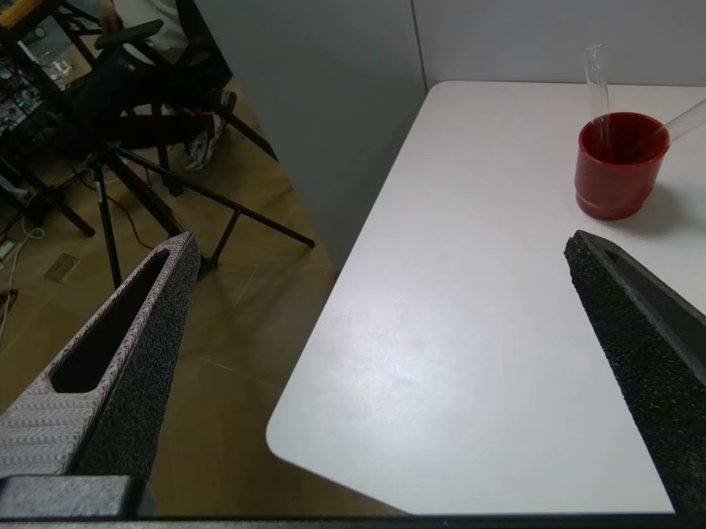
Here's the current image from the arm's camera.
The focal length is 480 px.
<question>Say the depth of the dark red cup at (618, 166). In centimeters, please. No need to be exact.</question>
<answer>46 cm</answer>
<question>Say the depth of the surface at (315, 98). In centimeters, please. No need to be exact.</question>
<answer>92 cm</answer>
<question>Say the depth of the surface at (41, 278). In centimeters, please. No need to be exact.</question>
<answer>207 cm</answer>
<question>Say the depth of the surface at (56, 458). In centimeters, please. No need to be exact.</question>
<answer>7 cm</answer>
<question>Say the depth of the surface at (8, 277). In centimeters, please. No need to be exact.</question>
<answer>216 cm</answer>
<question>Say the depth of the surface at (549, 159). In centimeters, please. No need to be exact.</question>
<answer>60 cm</answer>
